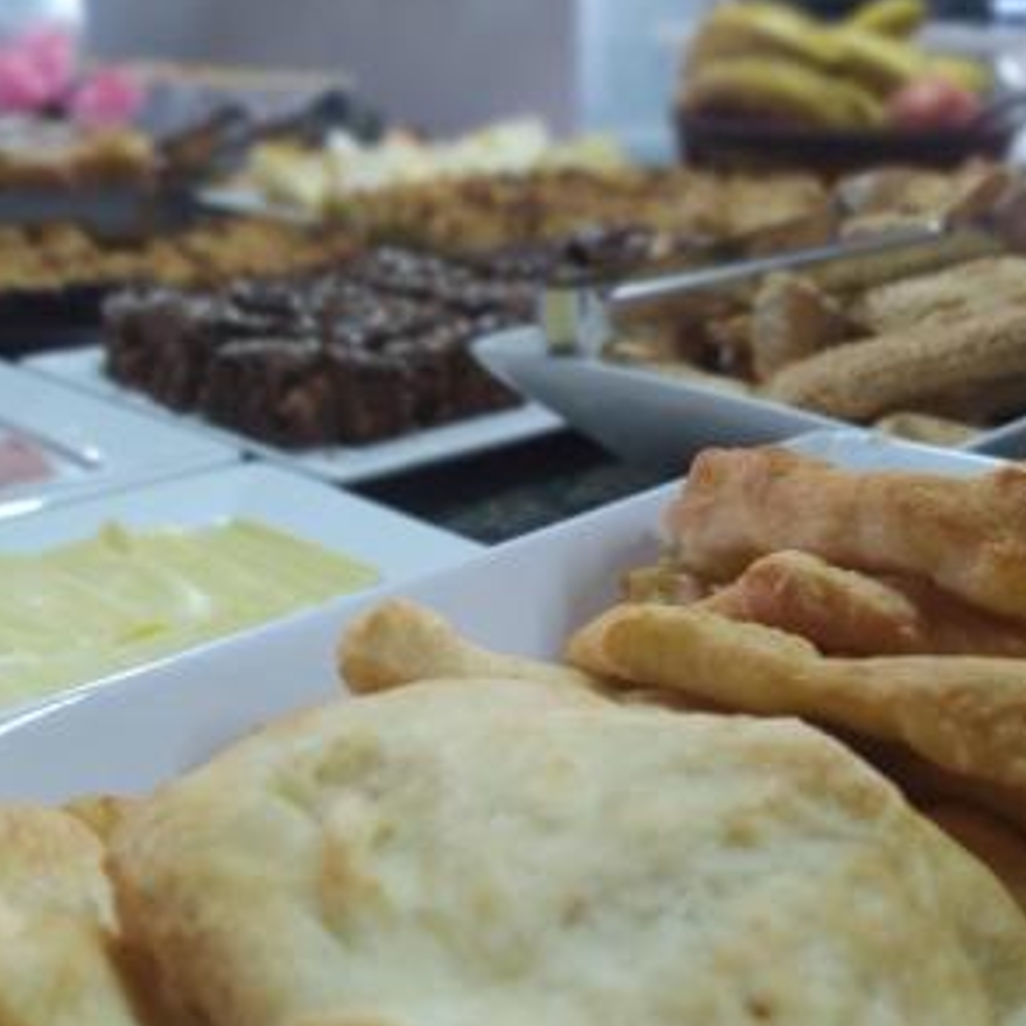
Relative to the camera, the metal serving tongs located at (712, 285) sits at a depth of 88.2 centimetres.
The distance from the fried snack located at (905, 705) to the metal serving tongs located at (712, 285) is 39.7 centimetres.
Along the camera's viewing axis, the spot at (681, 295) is 87.7 centimetres out.
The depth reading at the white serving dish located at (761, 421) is 76.3 centimetres.
